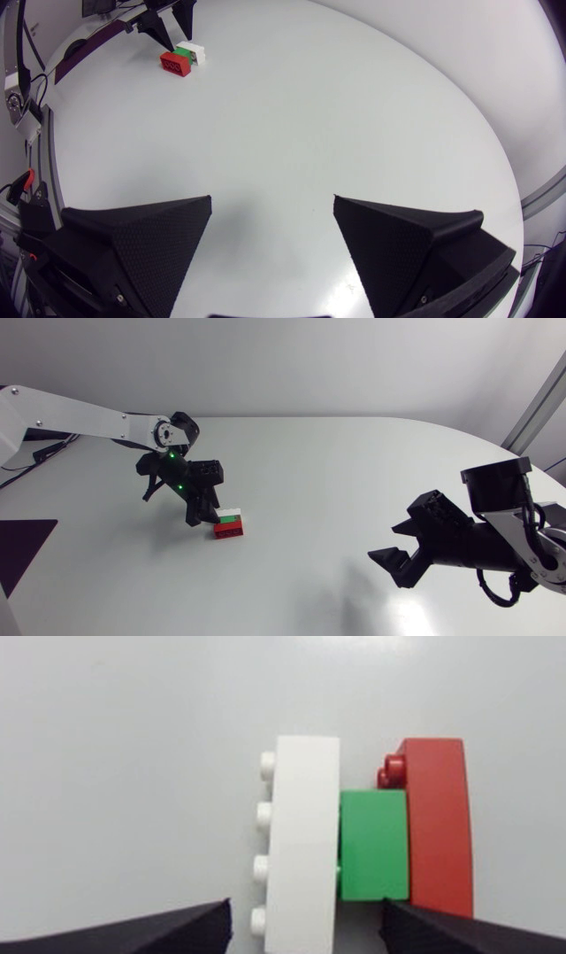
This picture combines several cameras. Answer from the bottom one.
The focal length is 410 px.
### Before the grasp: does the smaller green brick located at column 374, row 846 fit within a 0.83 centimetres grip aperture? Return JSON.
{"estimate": false}

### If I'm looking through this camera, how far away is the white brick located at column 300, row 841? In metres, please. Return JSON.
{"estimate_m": 0.115}

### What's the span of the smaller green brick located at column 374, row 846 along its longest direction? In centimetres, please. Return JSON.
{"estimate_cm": 3.1}

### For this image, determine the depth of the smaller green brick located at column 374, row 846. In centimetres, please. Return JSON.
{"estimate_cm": 11.3}

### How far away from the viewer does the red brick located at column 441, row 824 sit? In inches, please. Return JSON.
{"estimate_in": 4.4}

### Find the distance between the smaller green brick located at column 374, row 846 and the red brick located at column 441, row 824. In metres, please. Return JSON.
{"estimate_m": 0.020}

